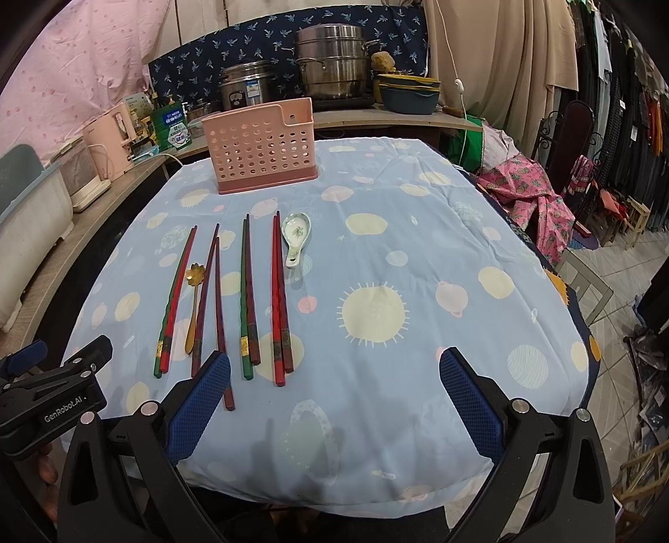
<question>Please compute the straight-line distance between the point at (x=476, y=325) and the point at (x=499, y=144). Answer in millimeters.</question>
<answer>about 981 millimetres</answer>
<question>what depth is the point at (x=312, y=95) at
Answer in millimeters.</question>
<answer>about 802 millimetres</answer>
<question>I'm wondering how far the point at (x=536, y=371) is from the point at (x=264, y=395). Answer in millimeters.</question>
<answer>about 239 millimetres</answer>
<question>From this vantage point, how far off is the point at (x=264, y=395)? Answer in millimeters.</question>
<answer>about 184 millimetres</answer>
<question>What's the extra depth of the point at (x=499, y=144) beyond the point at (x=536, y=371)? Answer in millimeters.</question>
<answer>about 617 millimetres</answer>
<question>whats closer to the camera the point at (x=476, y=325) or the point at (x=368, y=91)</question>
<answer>the point at (x=476, y=325)</answer>
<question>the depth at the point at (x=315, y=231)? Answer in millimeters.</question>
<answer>about 319 millimetres</answer>
